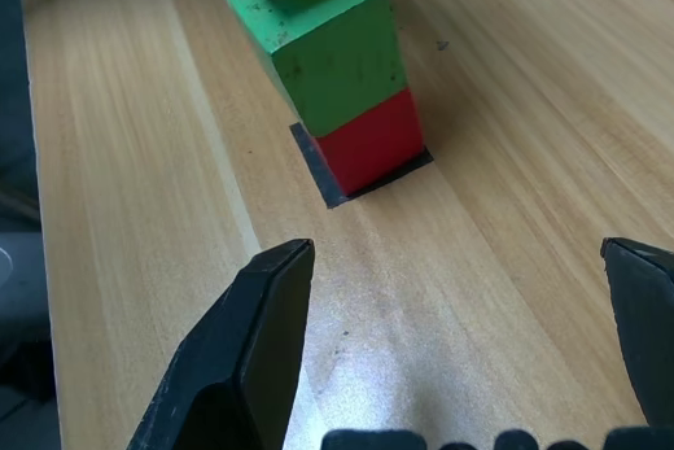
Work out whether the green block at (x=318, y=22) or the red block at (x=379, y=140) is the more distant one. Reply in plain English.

For the green block at (x=318, y=22) versus the red block at (x=379, y=140), the deeper object is the red block.

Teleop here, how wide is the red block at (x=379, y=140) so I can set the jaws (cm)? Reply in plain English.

Width-wise, the red block at (x=379, y=140) comes in at 3.9cm.

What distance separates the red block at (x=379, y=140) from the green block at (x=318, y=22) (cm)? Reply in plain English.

Measured in 3D, the distance from the red block at (x=379, y=140) to the green block at (x=318, y=22) is 5.7cm.

